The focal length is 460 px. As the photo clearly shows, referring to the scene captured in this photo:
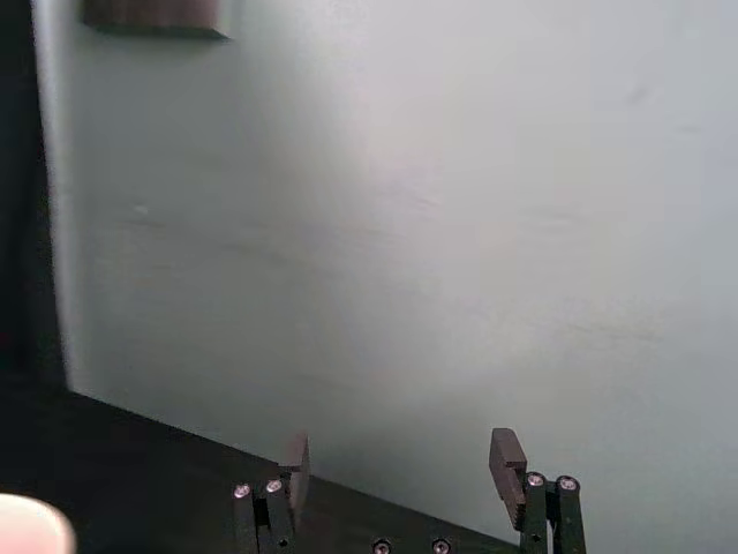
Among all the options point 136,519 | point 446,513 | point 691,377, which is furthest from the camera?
point 446,513

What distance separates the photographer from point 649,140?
574mm

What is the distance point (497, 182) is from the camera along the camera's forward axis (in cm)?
63.6

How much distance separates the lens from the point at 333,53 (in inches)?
26.61

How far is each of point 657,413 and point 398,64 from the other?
0.614 metres

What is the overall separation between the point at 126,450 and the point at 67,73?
73.0 centimetres

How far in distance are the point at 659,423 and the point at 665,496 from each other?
0.113m

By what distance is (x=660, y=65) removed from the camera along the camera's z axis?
558mm

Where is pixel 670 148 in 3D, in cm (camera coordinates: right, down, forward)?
(38.2, -16.4, 56.9)

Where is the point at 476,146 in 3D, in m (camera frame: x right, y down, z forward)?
(0.153, -0.185, 0.637)

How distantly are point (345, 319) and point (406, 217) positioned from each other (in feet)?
0.625

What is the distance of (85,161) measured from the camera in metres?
0.834

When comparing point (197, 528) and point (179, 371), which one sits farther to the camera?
point (179, 371)

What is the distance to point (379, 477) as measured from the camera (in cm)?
77.0

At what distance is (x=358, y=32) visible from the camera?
661 mm

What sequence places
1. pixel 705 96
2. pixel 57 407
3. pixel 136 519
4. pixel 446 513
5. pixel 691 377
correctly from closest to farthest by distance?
pixel 136 519, pixel 57 407, pixel 705 96, pixel 691 377, pixel 446 513

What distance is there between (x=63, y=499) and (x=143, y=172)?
0.584m

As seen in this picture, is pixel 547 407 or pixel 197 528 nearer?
pixel 197 528

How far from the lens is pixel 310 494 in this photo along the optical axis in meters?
0.421

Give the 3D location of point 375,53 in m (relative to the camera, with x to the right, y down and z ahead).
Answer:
(0.011, -0.327, 0.659)

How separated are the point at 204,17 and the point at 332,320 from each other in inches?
20.28

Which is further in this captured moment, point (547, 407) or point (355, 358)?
point (355, 358)

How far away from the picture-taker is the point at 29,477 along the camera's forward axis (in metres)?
0.393
